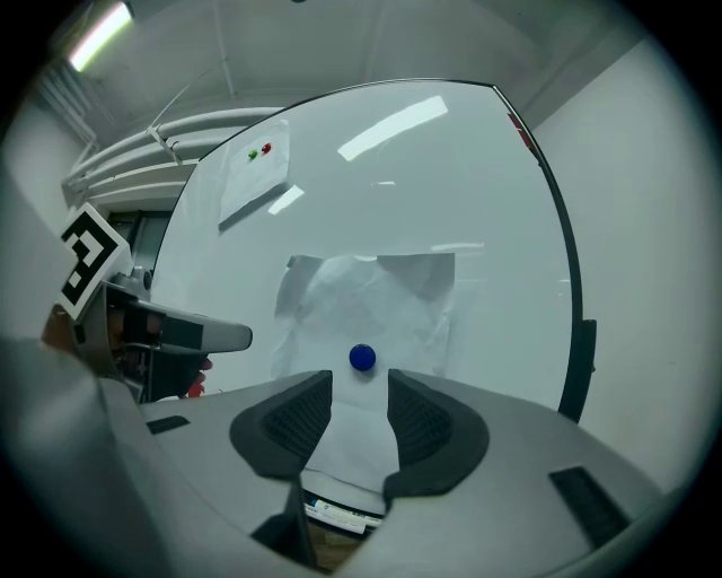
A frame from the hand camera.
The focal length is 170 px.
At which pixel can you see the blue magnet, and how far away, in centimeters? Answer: (361, 358), 17.5 centimeters
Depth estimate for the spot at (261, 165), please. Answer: 30.8 centimeters.
